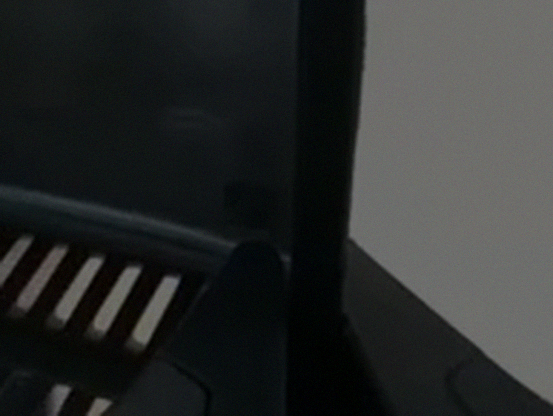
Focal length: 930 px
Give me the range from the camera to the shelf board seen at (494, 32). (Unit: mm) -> 315 millimeters.
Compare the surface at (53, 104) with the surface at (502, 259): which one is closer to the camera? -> The surface at (53, 104).
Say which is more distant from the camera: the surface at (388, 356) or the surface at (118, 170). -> The surface at (118, 170).
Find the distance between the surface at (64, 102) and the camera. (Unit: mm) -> 168 millimeters.
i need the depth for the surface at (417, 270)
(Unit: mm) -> 294 millimeters.
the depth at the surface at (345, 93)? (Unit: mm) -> 79 millimeters.
